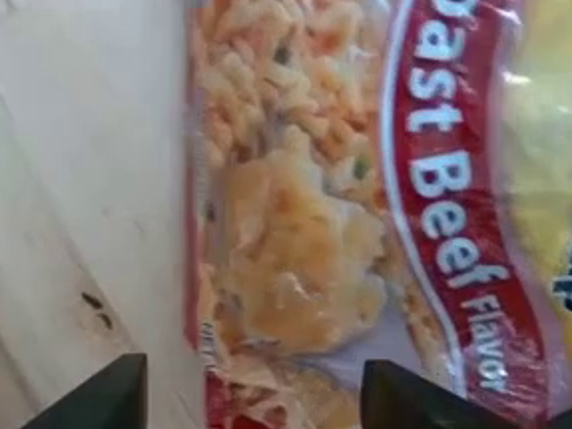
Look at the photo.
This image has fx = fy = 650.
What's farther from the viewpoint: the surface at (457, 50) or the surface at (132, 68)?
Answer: the surface at (132, 68)
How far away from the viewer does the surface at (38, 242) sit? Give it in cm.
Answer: It's about 14.6 cm away.
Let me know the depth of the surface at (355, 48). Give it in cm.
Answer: Somewhere near 11.2 cm.
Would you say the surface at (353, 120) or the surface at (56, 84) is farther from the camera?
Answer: The surface at (56, 84) is farther.
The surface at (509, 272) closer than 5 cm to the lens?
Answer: no
